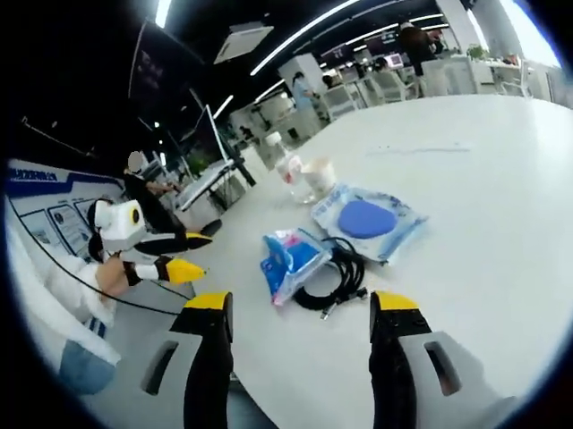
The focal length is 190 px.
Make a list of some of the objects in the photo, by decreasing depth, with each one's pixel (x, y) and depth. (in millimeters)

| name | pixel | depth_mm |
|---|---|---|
| white office chair | [338, 102] | 2676 |
| computer monitor | [394, 60] | 2084 |
| white office chair | [392, 88] | 2082 |
| computer monitor | [204, 140] | 754 |
| clear plastic bottle | [288, 166] | 401 |
| paper cup | [319, 173] | 366 |
| blue white wipes package | [295, 255] | 278 |
| blue white wipes package | [400, 221] | 250 |
| black coiled cable | [349, 264] | 245 |

